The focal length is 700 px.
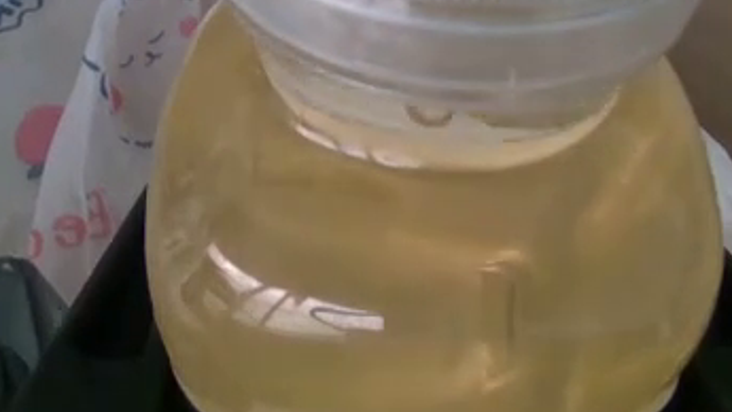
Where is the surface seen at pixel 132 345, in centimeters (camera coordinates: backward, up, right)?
(-8.1, -1.6, -2.8)

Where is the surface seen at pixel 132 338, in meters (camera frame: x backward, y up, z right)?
(-0.082, -0.016, -0.028)

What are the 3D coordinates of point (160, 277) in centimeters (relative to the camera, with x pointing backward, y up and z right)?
(-7.6, -0.8, -2.3)

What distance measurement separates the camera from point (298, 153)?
2.92 inches

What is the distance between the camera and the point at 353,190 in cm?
7.3

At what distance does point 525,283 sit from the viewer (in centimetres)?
7.3

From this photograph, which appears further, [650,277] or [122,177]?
[122,177]

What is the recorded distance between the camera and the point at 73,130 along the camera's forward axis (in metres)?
0.234

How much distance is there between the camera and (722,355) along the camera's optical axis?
80mm

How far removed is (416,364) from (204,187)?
30mm

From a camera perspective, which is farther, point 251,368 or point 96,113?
point 96,113

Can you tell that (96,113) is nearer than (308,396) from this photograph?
No

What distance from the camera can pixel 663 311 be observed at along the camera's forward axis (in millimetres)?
76

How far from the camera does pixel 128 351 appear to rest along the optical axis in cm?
8.1

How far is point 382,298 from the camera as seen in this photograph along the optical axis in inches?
2.80

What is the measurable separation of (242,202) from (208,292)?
0.010 meters

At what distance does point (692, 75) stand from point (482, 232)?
275mm

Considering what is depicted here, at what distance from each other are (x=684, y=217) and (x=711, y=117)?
24.6 centimetres

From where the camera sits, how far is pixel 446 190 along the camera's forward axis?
0.072 metres

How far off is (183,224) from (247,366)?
0.017 metres

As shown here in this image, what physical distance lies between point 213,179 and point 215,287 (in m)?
0.012
